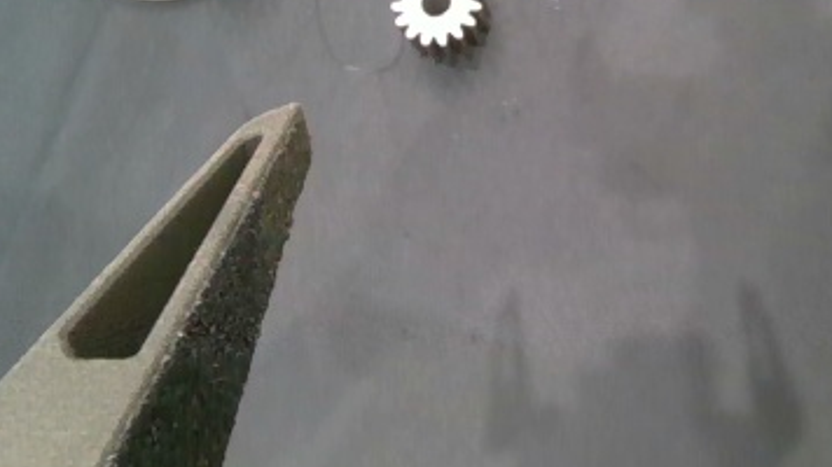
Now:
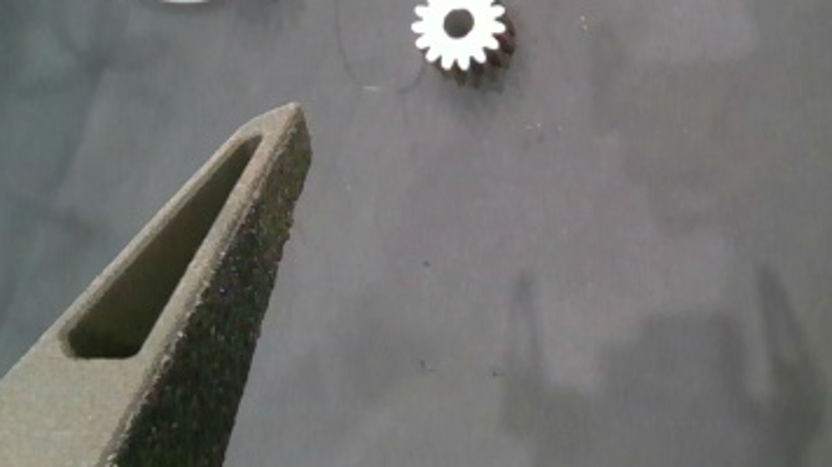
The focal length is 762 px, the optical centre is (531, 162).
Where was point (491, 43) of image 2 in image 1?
[468, 20]
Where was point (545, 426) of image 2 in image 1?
[524, 387]
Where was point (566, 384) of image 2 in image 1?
[544, 346]
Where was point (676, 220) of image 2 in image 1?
[646, 187]
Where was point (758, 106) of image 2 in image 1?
[721, 78]
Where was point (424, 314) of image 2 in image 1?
[405, 283]
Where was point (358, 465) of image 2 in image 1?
[342, 432]
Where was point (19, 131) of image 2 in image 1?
[1, 117]
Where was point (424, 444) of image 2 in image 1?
[406, 409]
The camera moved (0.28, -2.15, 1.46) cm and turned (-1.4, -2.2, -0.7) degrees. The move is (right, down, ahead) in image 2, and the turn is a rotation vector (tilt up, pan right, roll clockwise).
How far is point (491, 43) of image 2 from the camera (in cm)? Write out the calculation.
In image 1: (468, 20)
Lens distortion: small
With the camera's turn undone = (468, 20) rotated by (1.4, 2.2, 0.7) degrees = (499, 0)
Disparity in y = 0 - 43 = -43 px
Pixels from centre = 0 - 162 = -162 px
Depth = (focal length * move down - pixels from centre * move ahead) / disparity = (762 * (-2.15) - (-162) * 1.46) / (-43) = (-1638.3 - (-236.52)) / (-43) = -1401.78 / (-43) = 32.6 cm
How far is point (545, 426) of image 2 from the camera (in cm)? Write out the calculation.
In image 1: (524, 387)
Lens distortion: small
With the camera's turn undone = (524, 387) rotated by (1.4, 2.2, 0.7) degrees = (551, 367)
Disparity in y = 367 - 426 = -59 px
Pixels from centre = 367 - 162 = 205 px
Depth = (focal length * move down - pixels from centre * move ahead) / disparity = (762 * (-2.15) - 205 * 1.46) / (-59) = (-1638.3 - 299.3) / (-59) = -1937.6 / (-59) = 32.8 cm
